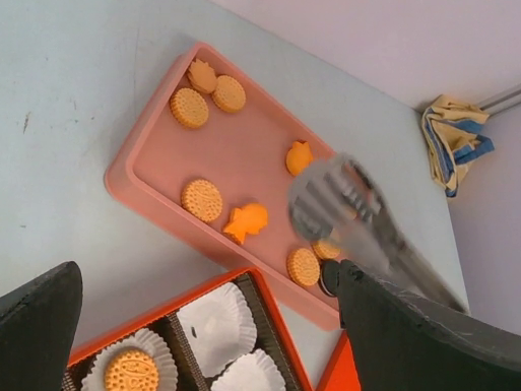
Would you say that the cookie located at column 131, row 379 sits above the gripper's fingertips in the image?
no
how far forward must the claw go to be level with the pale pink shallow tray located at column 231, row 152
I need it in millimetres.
314
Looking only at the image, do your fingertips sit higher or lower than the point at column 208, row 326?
higher
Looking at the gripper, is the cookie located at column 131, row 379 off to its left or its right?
left
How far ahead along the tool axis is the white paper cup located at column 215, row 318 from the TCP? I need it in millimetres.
130
